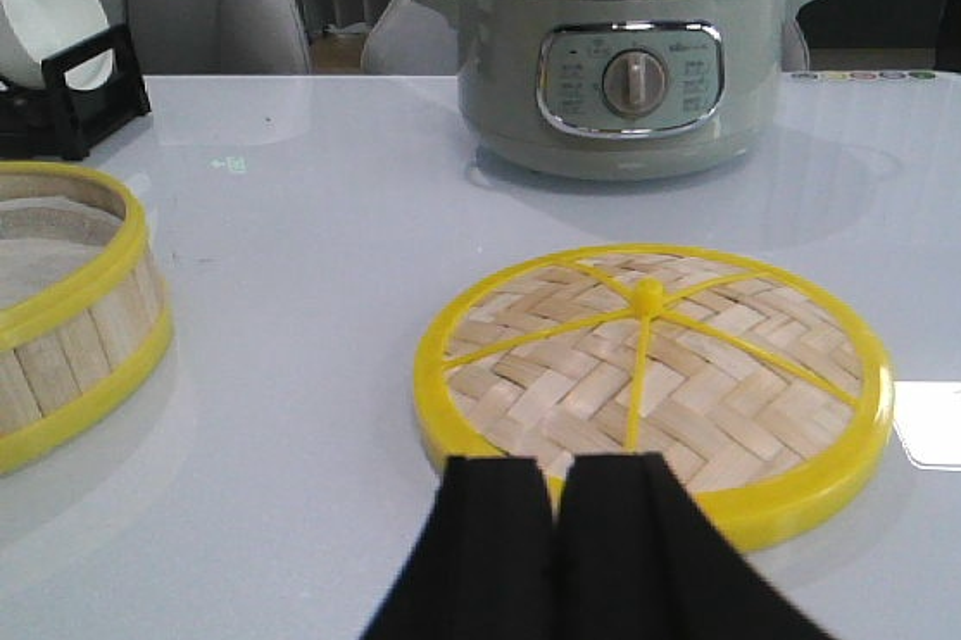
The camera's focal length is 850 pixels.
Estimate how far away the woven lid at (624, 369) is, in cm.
39.2
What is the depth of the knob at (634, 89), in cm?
51.5
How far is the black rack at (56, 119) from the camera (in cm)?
65.9
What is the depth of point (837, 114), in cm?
74.3
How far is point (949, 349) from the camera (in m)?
0.434
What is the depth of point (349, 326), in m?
0.462
